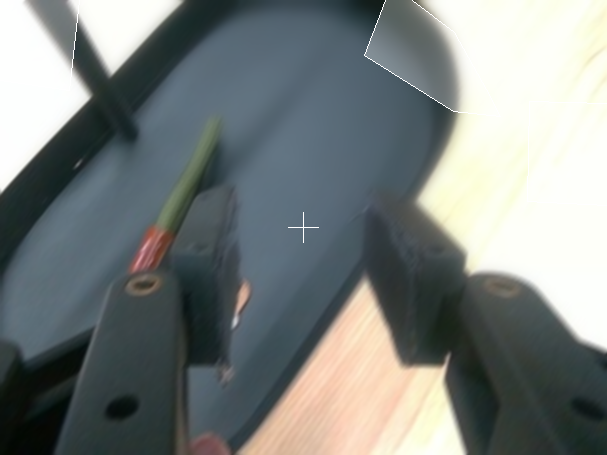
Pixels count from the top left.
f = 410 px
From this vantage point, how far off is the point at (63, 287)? 197 mm
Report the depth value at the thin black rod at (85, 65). 153 mm
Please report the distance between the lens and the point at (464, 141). 243 mm
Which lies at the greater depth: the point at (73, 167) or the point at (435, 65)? The point at (435, 65)
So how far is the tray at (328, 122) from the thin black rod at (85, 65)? 128 mm
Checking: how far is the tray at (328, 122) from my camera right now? 235 mm
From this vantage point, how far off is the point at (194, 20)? 229 mm
